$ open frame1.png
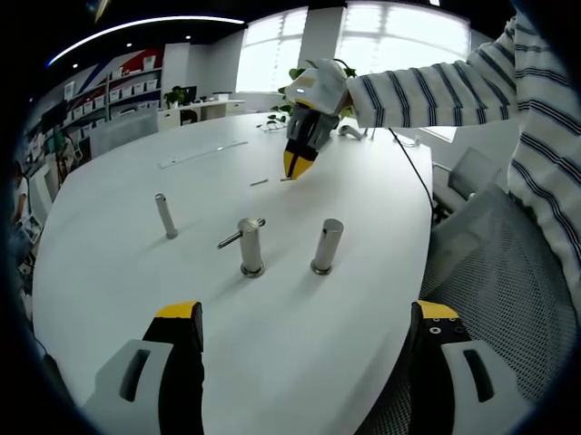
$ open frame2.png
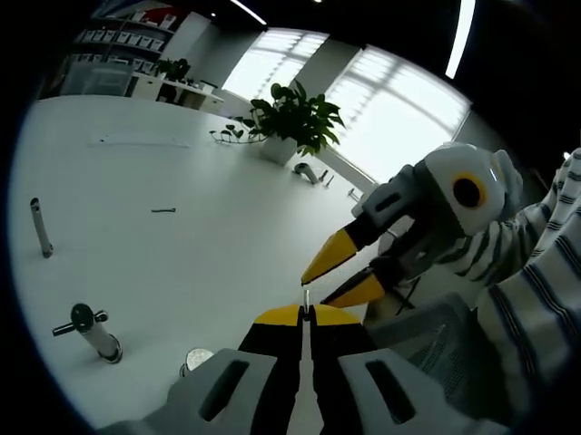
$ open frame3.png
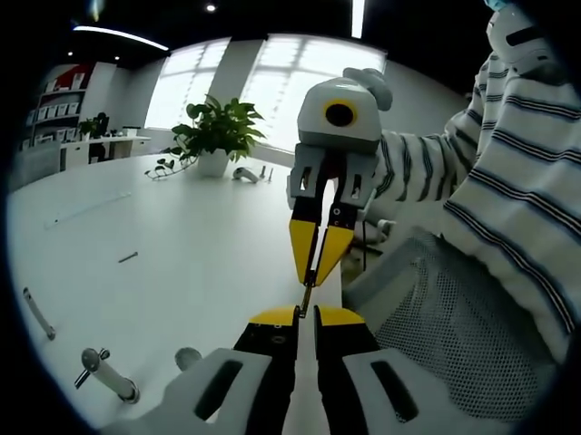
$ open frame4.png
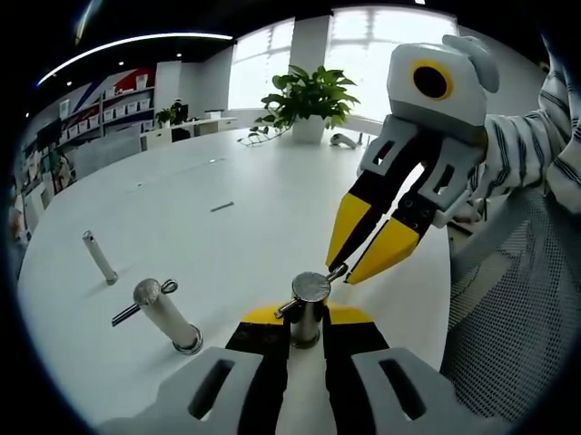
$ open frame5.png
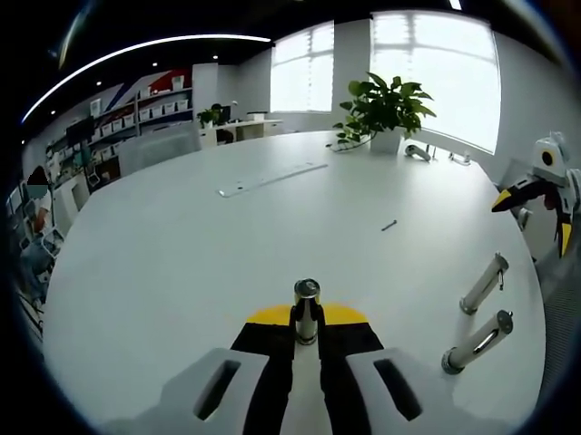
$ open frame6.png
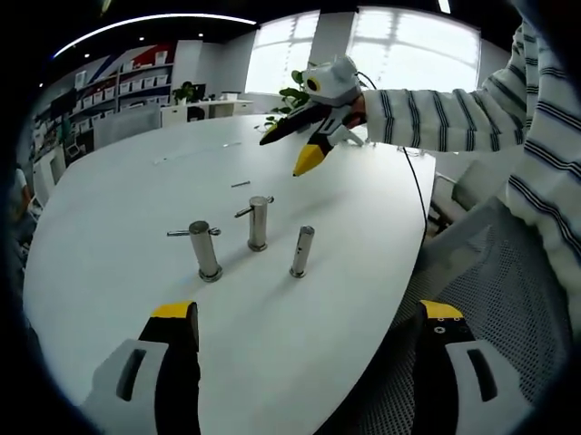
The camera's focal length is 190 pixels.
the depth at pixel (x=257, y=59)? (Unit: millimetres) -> Around 2877 millimetres
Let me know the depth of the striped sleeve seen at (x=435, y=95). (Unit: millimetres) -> Around 206 millimetres
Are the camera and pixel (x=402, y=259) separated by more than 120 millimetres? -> Yes
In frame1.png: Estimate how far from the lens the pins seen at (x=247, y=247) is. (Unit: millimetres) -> Around 173 millimetres
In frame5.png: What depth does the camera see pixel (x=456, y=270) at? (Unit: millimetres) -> Around 177 millimetres
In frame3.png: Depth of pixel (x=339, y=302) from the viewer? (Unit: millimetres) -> Around 273 millimetres
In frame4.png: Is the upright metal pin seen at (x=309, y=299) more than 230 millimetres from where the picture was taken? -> No
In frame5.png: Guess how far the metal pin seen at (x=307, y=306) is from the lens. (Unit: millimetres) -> Around 100 millimetres
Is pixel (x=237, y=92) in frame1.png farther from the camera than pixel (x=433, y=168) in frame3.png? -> Yes
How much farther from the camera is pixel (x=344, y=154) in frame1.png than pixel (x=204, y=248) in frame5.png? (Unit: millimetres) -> 386 millimetres
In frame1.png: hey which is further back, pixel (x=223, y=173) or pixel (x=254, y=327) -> Pixel (x=223, y=173)
